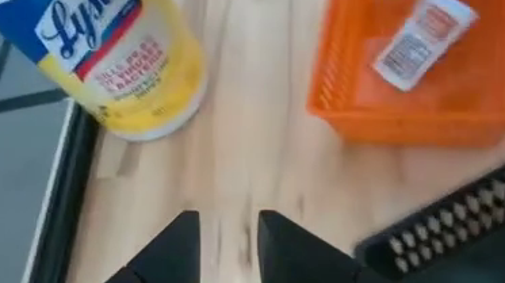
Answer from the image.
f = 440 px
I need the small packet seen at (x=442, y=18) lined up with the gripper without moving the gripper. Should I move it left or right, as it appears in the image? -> left
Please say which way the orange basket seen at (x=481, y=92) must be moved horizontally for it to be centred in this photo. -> left
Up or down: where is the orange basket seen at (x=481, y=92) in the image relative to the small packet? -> down
